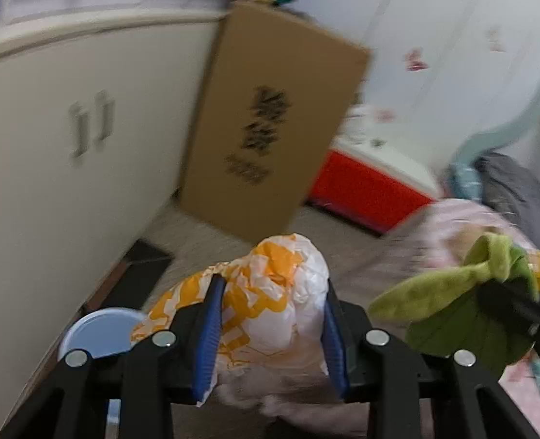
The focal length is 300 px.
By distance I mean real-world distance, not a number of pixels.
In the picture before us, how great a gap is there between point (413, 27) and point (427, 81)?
0.958 ft

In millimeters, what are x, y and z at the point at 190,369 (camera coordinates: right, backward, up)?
(-21, -71, -40)

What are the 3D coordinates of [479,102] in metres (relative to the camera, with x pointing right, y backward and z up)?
(1.130, -1.218, 0.612)

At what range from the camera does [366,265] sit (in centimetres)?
39.9

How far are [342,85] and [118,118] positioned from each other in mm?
584

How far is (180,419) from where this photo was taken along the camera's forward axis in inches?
24.45

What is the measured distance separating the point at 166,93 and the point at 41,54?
436 millimetres

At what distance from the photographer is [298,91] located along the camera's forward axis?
79.3 cm

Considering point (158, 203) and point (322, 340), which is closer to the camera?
point (322, 340)

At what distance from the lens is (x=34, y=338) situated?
46.6 cm

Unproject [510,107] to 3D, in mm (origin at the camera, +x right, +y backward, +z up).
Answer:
(1339, -1165, 602)

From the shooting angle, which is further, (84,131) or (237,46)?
(237,46)

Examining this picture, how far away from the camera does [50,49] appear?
26.3 centimetres

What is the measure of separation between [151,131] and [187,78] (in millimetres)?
189

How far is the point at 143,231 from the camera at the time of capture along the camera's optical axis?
3.356ft

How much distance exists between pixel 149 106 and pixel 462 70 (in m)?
1.463

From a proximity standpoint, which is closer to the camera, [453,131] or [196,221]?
[196,221]

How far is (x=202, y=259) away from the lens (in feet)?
3.407

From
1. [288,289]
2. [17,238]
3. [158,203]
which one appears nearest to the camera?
[288,289]

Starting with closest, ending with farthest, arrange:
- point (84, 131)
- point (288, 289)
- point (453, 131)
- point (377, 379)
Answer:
point (377, 379)
point (288, 289)
point (84, 131)
point (453, 131)

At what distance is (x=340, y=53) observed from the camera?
69.7 centimetres

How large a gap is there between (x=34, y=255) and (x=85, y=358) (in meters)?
0.508

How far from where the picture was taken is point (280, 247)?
0.107m
